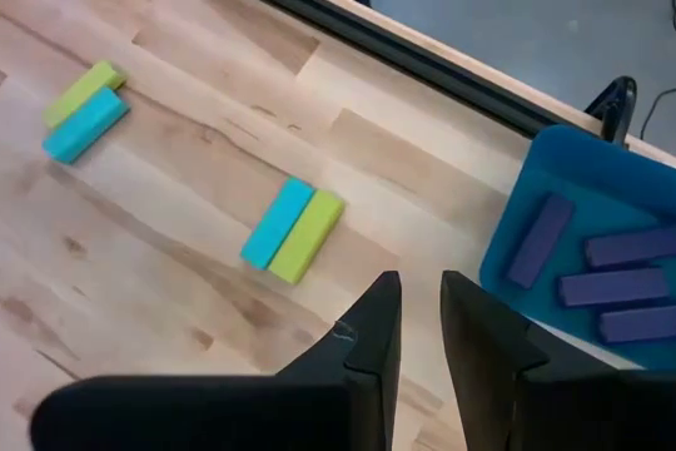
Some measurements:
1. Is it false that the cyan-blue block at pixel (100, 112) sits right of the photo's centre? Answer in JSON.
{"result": "yes"}
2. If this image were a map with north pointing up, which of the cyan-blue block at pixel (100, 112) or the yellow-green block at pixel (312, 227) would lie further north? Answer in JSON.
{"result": "the cyan-blue block"}
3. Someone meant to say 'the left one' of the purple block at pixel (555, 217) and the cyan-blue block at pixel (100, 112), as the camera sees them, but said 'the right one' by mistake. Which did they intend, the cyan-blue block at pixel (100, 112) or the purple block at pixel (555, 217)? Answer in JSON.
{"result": "the cyan-blue block"}
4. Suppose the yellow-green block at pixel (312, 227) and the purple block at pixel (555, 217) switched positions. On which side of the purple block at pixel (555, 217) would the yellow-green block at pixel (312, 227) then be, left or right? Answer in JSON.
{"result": "right"}
